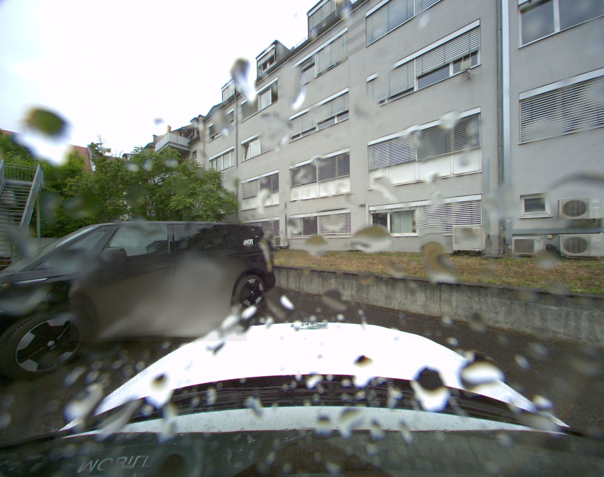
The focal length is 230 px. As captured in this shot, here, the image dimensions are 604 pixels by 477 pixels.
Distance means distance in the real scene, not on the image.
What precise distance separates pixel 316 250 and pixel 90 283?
1007cm

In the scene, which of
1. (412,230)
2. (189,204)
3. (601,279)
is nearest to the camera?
(601,279)

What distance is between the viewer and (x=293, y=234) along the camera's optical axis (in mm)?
14148

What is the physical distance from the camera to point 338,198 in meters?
11.8

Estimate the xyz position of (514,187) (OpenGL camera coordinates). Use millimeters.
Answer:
(6850, 1622, -7445)

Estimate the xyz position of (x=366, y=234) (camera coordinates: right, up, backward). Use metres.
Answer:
(2.90, 0.12, -10.78)

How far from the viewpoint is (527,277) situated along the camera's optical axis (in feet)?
13.1

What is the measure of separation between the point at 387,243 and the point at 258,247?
270 inches

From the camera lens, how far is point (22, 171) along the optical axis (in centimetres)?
1355

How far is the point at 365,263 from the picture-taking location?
660 centimetres

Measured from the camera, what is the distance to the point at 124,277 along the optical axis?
3.32m

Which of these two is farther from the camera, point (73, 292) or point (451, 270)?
point (451, 270)

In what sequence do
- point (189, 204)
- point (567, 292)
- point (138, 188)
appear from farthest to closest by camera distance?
point (138, 188)
point (189, 204)
point (567, 292)

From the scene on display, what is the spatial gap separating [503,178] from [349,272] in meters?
6.71

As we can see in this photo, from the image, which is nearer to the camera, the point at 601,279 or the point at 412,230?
the point at 601,279

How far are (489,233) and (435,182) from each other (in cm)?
259

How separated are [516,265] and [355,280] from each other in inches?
156

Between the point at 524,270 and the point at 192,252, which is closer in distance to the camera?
the point at 192,252

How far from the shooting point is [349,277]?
17.3 ft

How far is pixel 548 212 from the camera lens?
7.04 metres

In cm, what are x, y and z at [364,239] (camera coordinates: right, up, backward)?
(273, -9, -1067)

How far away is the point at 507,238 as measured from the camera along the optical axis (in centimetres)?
749

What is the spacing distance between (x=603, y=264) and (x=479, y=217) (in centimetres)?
334
